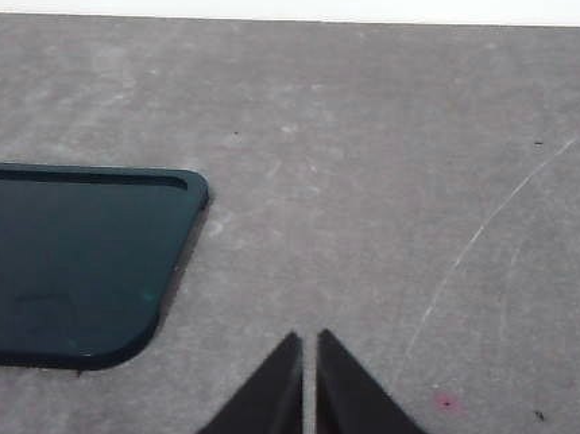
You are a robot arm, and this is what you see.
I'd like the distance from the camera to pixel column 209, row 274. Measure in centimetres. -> 32.1
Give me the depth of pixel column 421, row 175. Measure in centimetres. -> 40.1
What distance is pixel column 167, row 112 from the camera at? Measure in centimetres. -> 48.6
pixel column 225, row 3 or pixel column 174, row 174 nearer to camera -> pixel column 174, row 174
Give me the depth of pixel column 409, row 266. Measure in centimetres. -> 32.3
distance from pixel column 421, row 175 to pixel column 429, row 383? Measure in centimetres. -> 17.5
